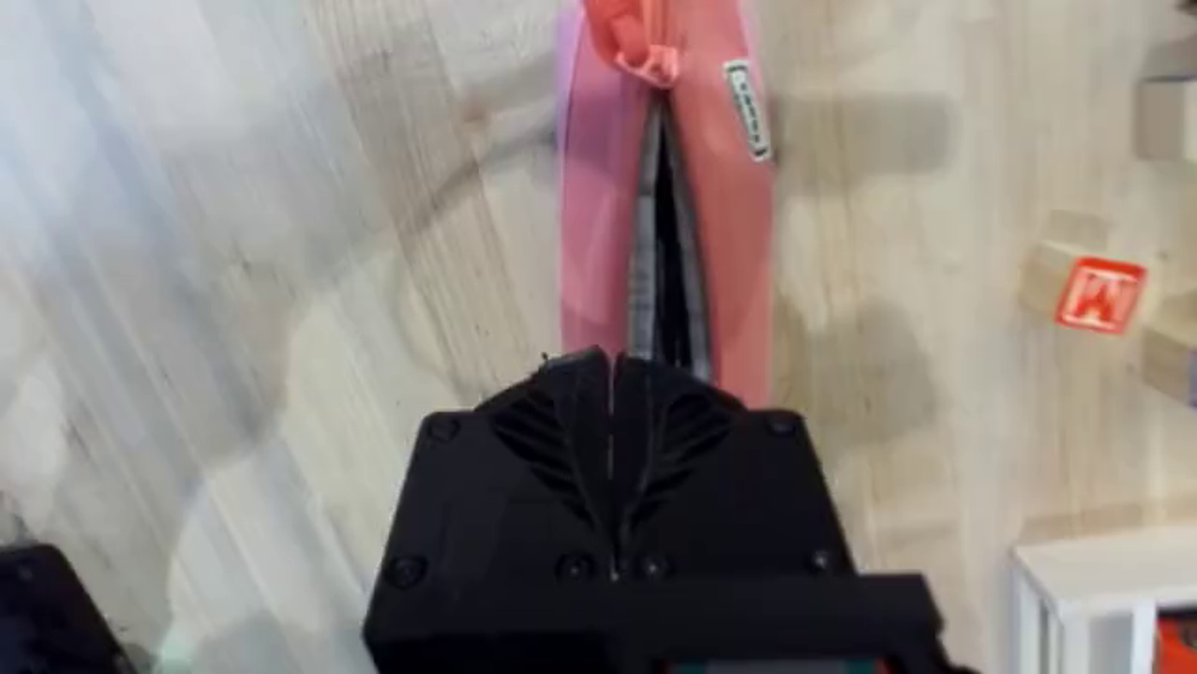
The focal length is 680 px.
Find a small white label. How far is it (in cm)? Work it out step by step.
Location: (754, 122)
Opposite edges: (734, 60), (765, 160)
Span in the image = √((765 − 734)² + (160 − 60)²) = 105 px
True span ≈ 3.7 cm
Depth = focal length × true span ÷ span in the image = 680 × 3.7 ÷ 105 = 24.0 cm
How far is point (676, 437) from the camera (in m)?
0.163
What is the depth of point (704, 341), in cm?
21.5
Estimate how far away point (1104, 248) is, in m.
0.303
